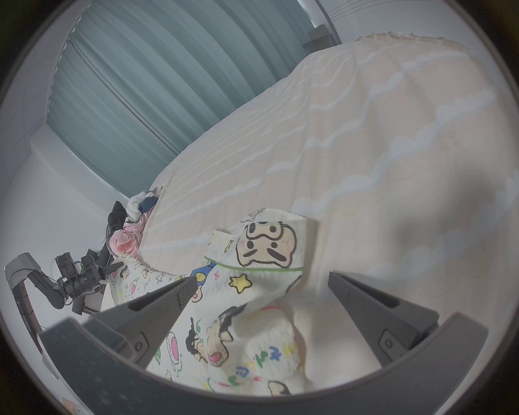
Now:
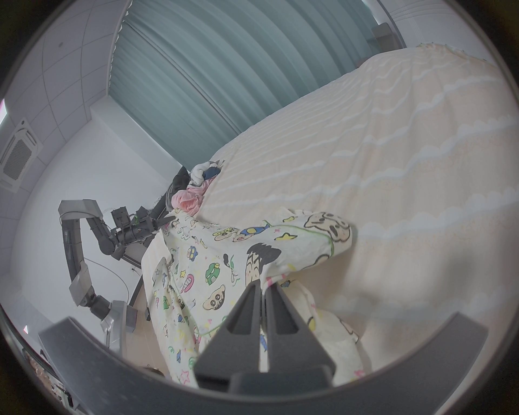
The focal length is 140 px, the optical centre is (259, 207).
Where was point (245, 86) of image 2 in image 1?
[180, 103]
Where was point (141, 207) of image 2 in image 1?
[89, 250]
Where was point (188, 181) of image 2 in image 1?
[123, 218]
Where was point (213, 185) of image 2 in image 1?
[151, 219]
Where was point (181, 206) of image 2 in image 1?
[119, 250]
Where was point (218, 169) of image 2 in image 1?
[156, 199]
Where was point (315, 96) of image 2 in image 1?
[250, 106]
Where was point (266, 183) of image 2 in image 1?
[198, 215]
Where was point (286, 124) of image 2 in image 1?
[220, 139]
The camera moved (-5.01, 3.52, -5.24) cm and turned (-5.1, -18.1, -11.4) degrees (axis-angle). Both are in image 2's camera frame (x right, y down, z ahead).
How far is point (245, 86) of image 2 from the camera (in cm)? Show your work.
Match in image 1: (180, 103)
Lens distortion: too large to triangulate
Estimated depth ≈ 110.0 cm
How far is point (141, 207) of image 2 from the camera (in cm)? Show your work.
Match in image 1: (89, 250)
Lens distortion: too large to triangulate
Estimated depth ≈ 195.7 cm
